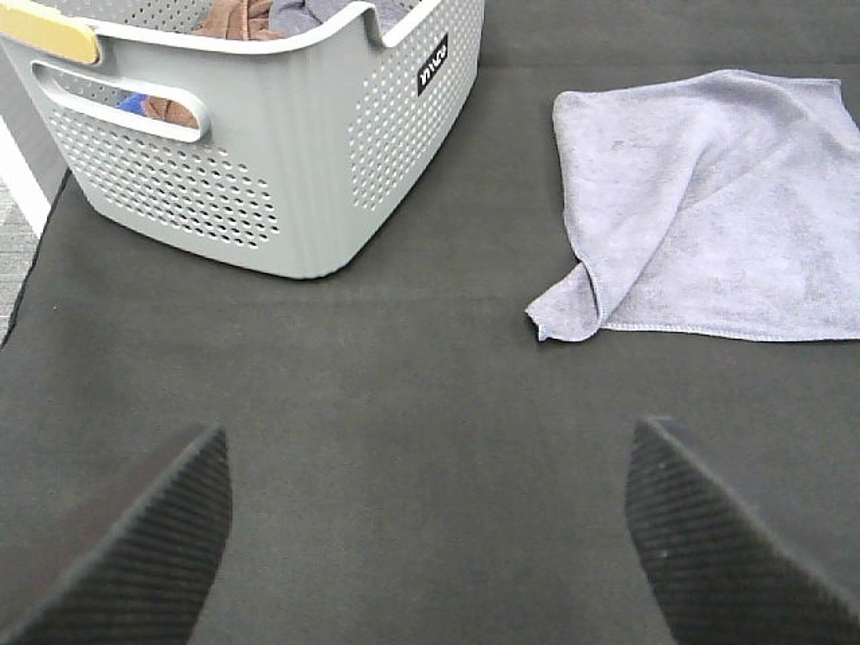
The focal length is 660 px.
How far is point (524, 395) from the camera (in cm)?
42.7
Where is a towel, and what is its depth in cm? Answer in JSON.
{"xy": [712, 184], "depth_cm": 55.8}
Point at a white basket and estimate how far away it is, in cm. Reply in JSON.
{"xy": [324, 121], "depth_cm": 38.8}
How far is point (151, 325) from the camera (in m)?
0.461
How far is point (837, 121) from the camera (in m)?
0.626
